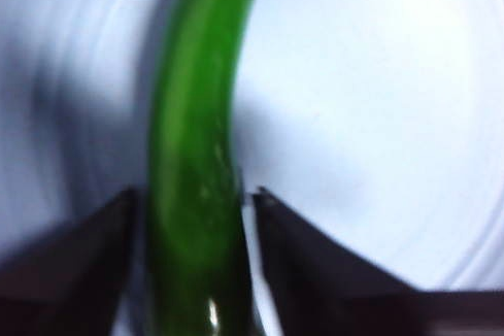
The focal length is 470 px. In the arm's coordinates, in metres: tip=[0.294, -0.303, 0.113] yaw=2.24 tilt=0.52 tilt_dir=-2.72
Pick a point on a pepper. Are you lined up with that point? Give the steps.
Pepper: at (198, 161)
Where the gripper would land: (195, 203)
Gap right in the image ≈ -0.001 m
Gap up in the image ≈ 0.011 m
Image right, in the arm's axes = (cos(yaw), sin(yaw)) = (cos(2.24), sin(2.24)) = (-0.620, 0.784)
Image up, in the arm's axes = (-sin(yaw), cos(yaw)) = (-0.784, -0.620)
Move = gap right × image right + gap up × image up = -0.001 × (-0.620, 0.784) + 0.011 × (-0.784, -0.620) = (-0.008, -0.008) m
New position = tip + move = (0.294, -0.303) + (-0.008, -0.008) = (0.286, -0.311) m
Distance to move = √((-0.008)² + (-0.008)²) = 0.011 m
Lined up (within 0.02 m)? 0.011 < 0.02, so yes
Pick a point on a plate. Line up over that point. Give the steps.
Plate: at (374, 119)
Where the gripper would land: (195, 203)
Gap right in the image ≈ 0.080 m
Gap up in the image ≈ 0.030 m
Image right, in the arm's axes = (cos(yaw), sin(yaw)) = (cos(2.24), sin(2.24)) = (-0.620, 0.784)
Image up, in the arm's axes = (-sin(yaw), cos(yaw)) = (-0.784, -0.620)
Move = gap right × image right + gap up × image up = 0.080 × (-0.620, 0.784) + 0.030 × (-0.784, -0.620) = (-0.073, 0.044) m
New position = tip + move = (0.294, -0.303) + (-0.073, 0.044) = (0.221, -0.259) m
Distance to move = √((-0.073)² + 0.044²) = 0.085 m
Lined up already (within 0.02 m)? 0.085 ≥ 0.02, so no
